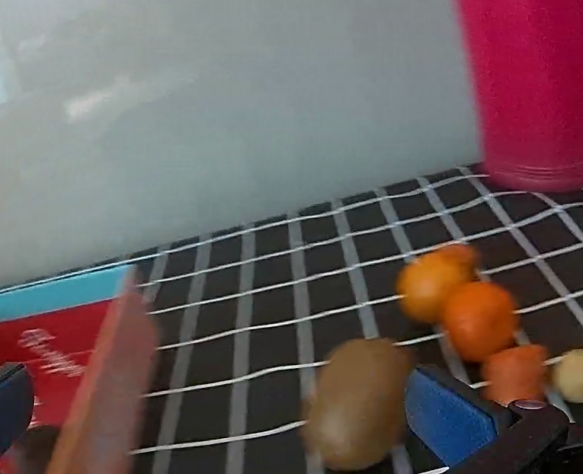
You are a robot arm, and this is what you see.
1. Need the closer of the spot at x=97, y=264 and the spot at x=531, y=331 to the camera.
The spot at x=531, y=331.
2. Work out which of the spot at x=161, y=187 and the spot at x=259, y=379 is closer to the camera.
The spot at x=259, y=379.
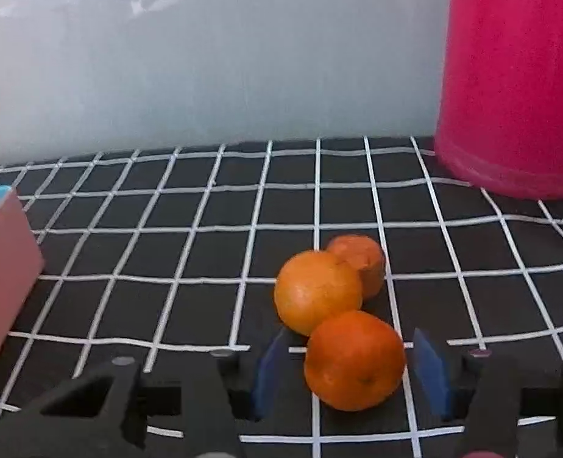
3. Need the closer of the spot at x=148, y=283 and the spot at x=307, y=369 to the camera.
The spot at x=307, y=369.
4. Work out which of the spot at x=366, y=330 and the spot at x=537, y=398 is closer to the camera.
The spot at x=537, y=398.
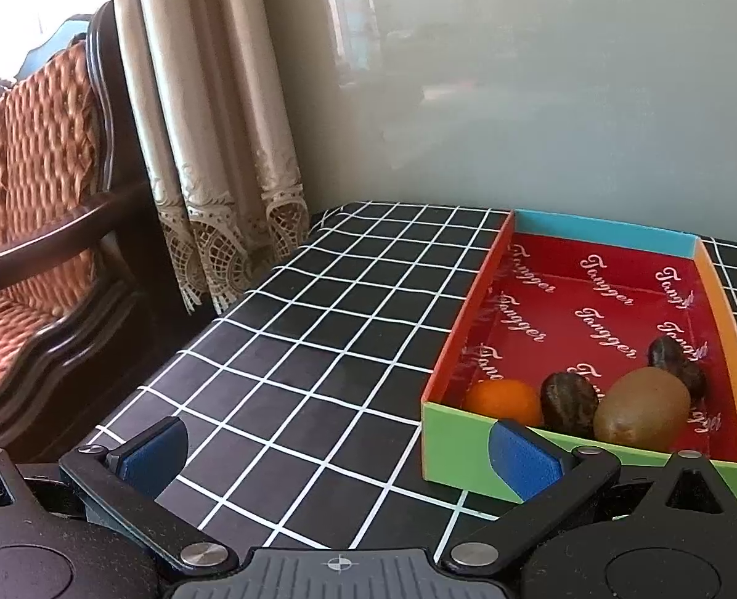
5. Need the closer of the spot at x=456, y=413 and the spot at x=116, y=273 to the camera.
The spot at x=456, y=413.
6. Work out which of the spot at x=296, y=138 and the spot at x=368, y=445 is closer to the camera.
The spot at x=368, y=445.
